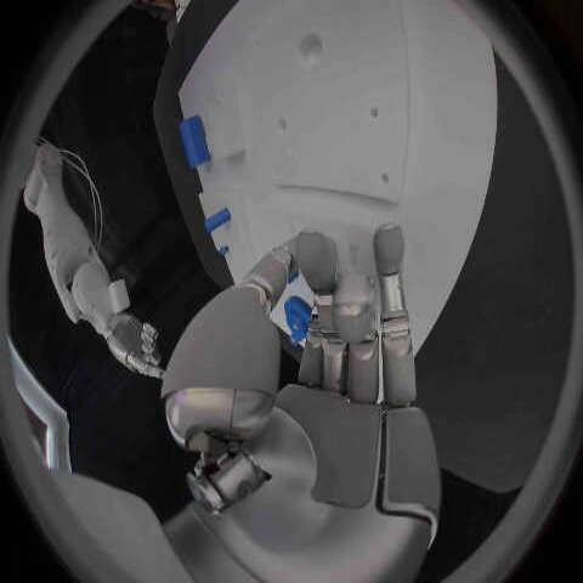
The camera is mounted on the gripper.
As far as I can tell, the spot at column 199, row 287 is 108 cm from the camera.
Of the spot at column 317, row 209 and the spot at column 309, row 146, the more remote from the camera is the spot at column 317, row 209.
The spot at column 277, row 158 sits 13 cm from the camera.
Looking through the camera, the spot at column 184, row 130 is about 15 cm away.
As the crow flies, the spot at column 317, row 209 to the spot at column 184, row 130 is 20 cm.
In camera coordinates, the spot at column 237, row 140 has a depth of 14 cm.
The camera sees the spot at column 269, row 204 at a depth of 16 cm.
As the crow flies, the spot at column 237, row 140 to the spot at column 309, row 146 is 8 cm.
